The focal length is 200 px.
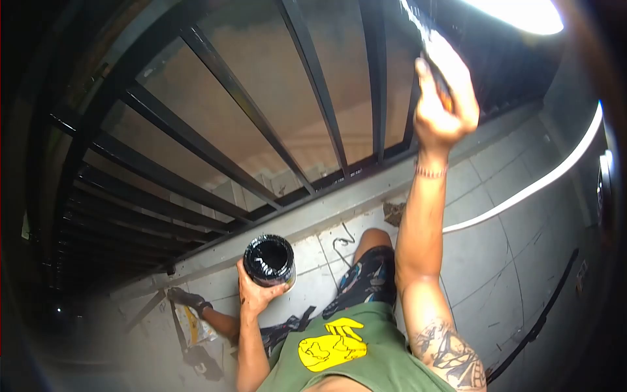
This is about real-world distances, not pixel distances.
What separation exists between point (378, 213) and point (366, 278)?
31.6 centimetres

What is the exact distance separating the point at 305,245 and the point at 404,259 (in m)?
0.574

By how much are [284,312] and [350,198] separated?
0.537 metres

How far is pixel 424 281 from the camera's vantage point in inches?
9.93

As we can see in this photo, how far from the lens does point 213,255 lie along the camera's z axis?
0.776 meters

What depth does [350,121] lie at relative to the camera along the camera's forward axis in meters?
1.249

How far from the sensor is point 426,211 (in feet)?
0.742

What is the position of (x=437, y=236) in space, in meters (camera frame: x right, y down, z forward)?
(0.186, 0.049, 0.239)

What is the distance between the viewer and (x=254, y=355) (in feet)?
1.057

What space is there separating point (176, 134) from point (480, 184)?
1.069m

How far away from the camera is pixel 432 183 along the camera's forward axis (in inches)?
8.16

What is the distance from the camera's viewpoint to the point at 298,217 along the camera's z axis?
0.716 meters

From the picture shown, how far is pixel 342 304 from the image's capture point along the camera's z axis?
51.5 centimetres

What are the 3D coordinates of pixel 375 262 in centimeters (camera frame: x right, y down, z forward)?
(20.4, 18.0, 55.1)

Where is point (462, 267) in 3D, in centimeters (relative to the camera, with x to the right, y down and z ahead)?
(62.5, 26.1, 59.4)

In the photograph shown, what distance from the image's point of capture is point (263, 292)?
14.51 inches
